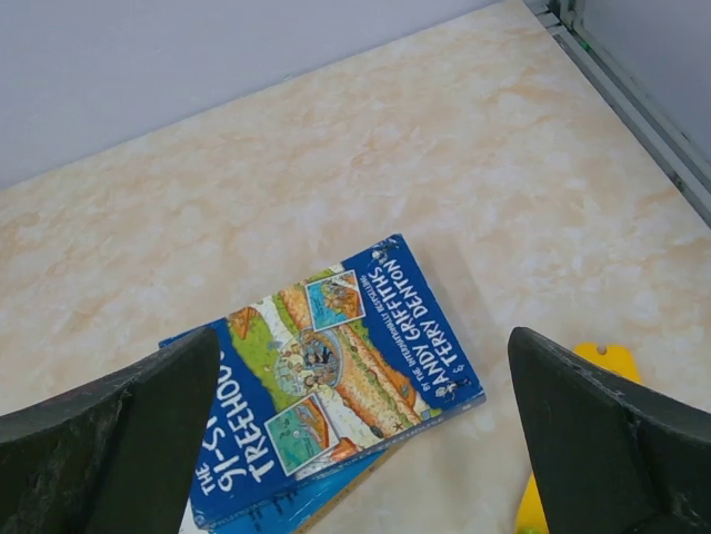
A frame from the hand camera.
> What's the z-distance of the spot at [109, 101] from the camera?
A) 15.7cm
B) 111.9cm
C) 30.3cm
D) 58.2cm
D)
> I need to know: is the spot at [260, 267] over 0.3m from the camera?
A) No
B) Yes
B)
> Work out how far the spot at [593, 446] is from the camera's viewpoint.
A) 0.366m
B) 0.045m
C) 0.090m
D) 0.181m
C)
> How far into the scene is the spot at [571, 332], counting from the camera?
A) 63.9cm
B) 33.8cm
B)
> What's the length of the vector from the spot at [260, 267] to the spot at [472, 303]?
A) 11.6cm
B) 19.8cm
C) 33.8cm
B)
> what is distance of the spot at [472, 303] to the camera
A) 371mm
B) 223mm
A)
